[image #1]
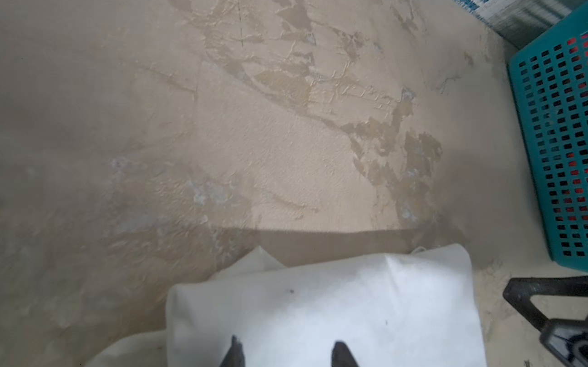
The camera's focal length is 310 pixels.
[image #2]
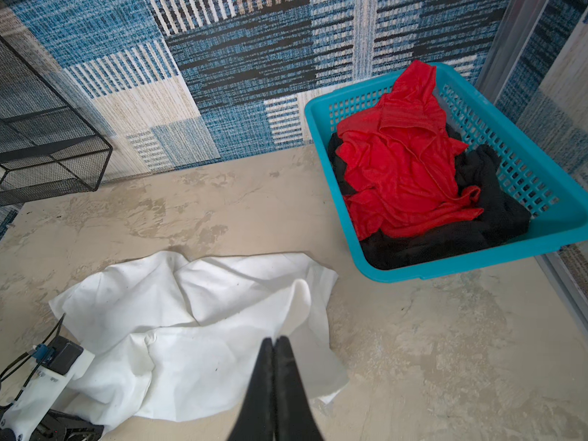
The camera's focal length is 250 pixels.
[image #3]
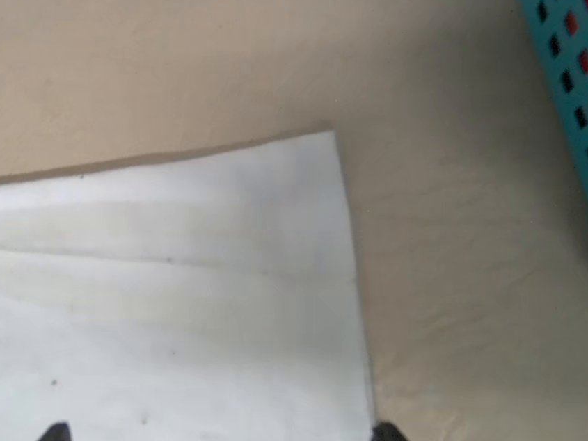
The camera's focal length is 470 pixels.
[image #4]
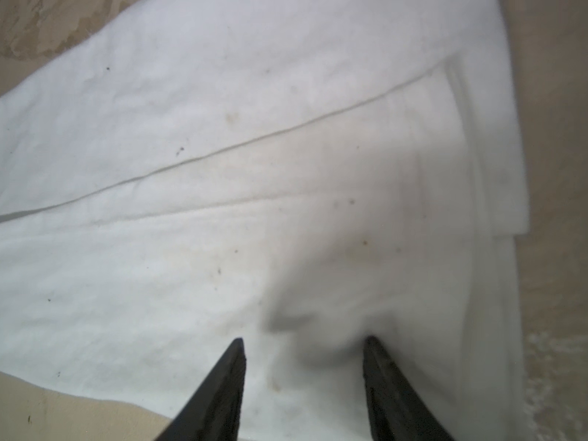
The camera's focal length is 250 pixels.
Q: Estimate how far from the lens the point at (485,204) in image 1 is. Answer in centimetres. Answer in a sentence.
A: The z-distance from the camera to the point at (485,204) in image 1 is 33.3 cm.
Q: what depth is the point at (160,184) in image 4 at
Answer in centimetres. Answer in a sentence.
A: Measured from the camera, the point at (160,184) in image 4 is 14.1 cm away.
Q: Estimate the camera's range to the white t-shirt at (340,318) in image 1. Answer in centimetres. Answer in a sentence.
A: The distance between the lens and the white t-shirt at (340,318) in image 1 is 15.7 cm.
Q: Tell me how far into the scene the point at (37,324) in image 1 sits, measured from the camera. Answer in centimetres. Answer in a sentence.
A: From where the picture was taken, the point at (37,324) in image 1 is about 10.7 cm away.
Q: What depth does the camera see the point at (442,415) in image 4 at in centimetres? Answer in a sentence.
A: The camera is separated from the point at (442,415) in image 4 by 8.5 cm.
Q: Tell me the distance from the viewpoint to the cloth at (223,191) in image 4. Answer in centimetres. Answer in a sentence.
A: The cloth at (223,191) in image 4 has a depth from the camera of 12.3 cm.
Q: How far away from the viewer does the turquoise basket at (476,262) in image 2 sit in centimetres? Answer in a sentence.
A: The z-distance from the camera to the turquoise basket at (476,262) in image 2 is 28.1 cm.
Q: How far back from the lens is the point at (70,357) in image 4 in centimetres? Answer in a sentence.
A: Relative to the camera, the point at (70,357) in image 4 sits at a depth of 18.1 cm.
